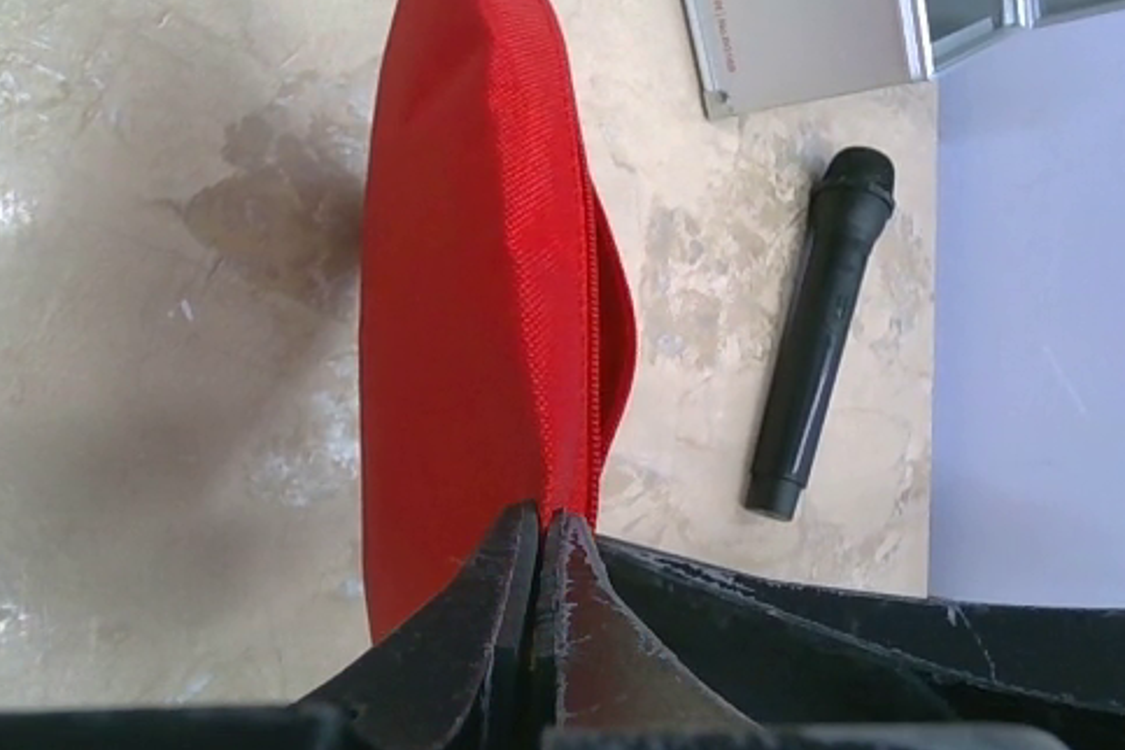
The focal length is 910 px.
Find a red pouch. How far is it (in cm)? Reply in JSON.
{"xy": [497, 315], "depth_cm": 16.6}
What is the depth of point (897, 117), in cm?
67.4
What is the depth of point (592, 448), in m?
0.166
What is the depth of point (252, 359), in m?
0.290
